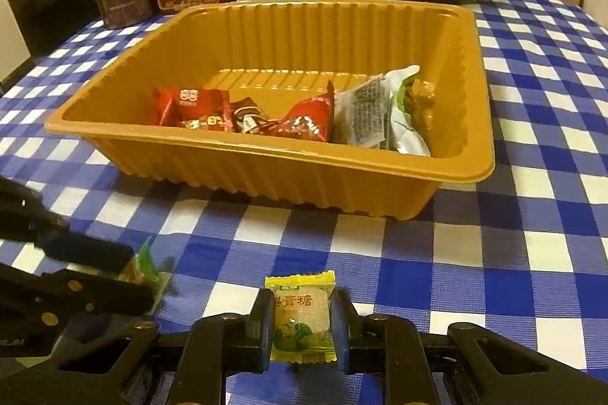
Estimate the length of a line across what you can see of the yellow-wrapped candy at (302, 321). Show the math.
Physical span ~ 3.3 cm
Edges: (299, 274), (306, 364)
Apparent span = sqrt((306 - 299)**2 + (364 - 274)**2) = 90 px
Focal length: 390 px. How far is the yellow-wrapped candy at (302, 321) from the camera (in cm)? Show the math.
Distance from the camera = focal length * physical span / apparent span = 390 * 3.3 / 90 = 14.3 cm
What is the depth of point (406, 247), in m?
0.20
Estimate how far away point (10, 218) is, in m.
0.15
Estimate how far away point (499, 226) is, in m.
0.20
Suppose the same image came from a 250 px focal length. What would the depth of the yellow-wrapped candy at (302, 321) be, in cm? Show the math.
Distance from the camera = focal length * physical span / apparent span = 250 * 3.3 / 90 = 9.2 cm
